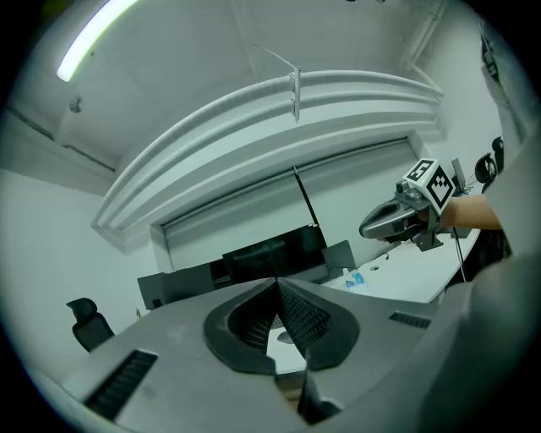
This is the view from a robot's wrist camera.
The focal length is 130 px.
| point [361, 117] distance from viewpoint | 0.936 metres |
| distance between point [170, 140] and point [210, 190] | 0.543 metres |
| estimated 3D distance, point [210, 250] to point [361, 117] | 2.096 metres |
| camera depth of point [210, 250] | 1.253 metres |
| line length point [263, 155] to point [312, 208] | 0.676 metres |
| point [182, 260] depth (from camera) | 1.283 metres |
